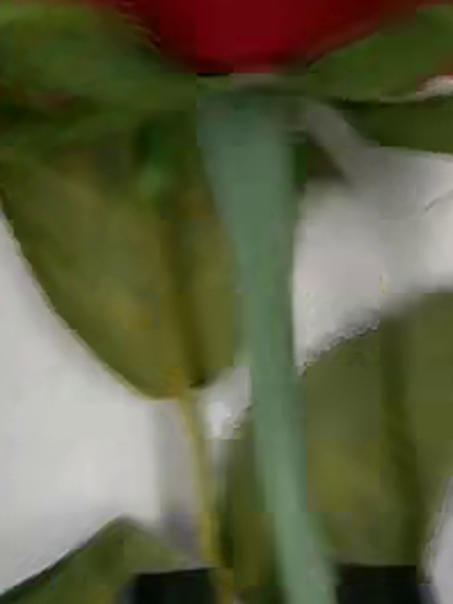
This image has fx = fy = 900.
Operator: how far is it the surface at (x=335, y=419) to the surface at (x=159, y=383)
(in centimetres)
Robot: 2.3 cm.
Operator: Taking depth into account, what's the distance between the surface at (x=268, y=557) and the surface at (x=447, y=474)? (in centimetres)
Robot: 2.3 cm.
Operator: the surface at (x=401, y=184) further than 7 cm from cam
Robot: Yep.
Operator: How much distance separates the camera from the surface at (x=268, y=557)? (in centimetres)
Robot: 11.2 cm.
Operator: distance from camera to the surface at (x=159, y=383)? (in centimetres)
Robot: 11.8 cm.
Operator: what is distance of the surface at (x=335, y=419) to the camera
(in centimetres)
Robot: 11.1 cm.
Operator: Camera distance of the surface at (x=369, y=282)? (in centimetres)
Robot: 11.9 cm.
